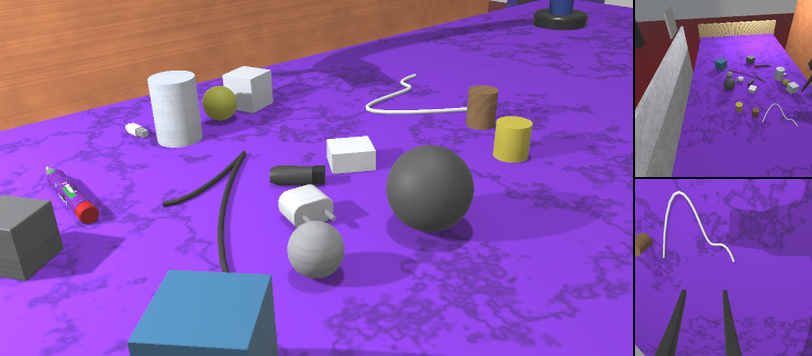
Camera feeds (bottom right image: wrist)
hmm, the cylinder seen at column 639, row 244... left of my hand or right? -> left
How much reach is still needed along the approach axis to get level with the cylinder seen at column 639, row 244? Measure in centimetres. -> 16.0 cm
